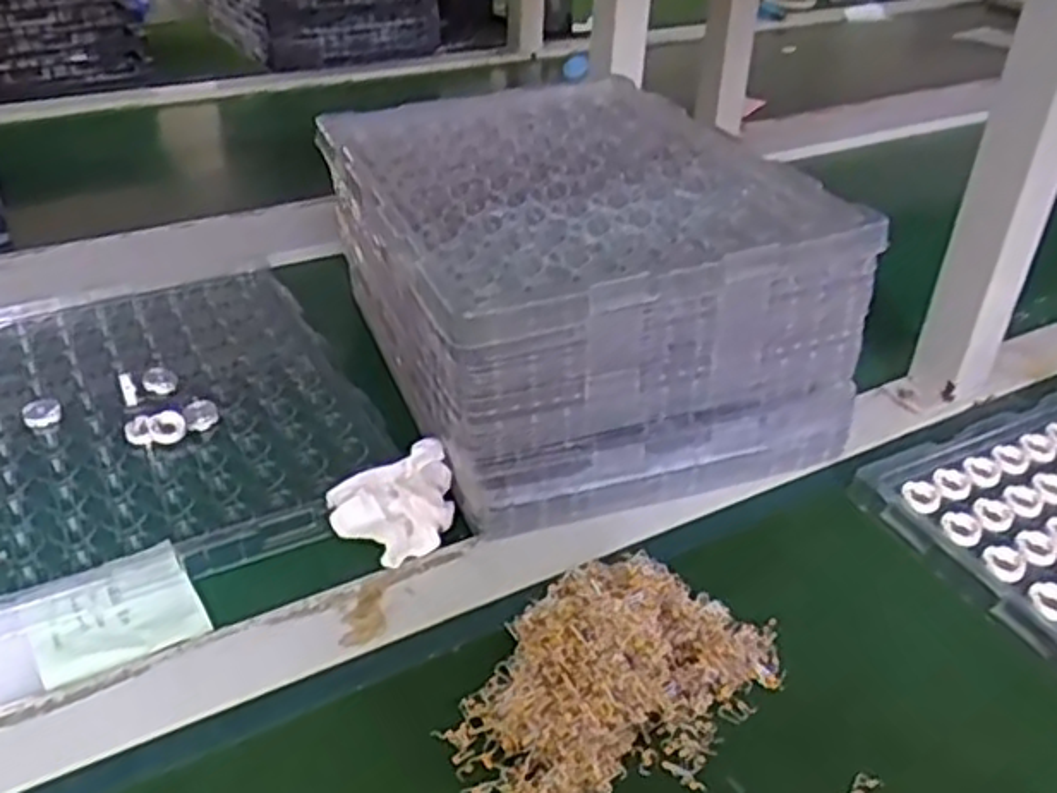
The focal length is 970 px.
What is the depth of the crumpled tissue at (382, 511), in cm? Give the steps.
Endpoints: (335, 534), (451, 472)
Real size ~ 7.7 cm
Apparent size = sqrt((451 - 335)**2 + (534 - 472)**2) = 132 px
Distance from the camera = focal length * real size / apparent size = 970 * 7.7 / 132 = 56.6 cm
